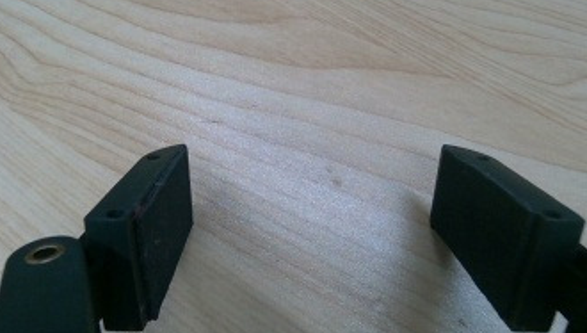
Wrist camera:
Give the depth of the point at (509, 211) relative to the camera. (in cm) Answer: approx. 7 cm
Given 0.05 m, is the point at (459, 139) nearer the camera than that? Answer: nope
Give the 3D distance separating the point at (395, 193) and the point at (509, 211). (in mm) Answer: approx. 45 mm
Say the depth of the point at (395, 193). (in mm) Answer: approx. 111 mm
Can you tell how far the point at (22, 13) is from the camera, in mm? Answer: approx. 140 mm
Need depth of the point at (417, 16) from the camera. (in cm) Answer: approx. 14 cm
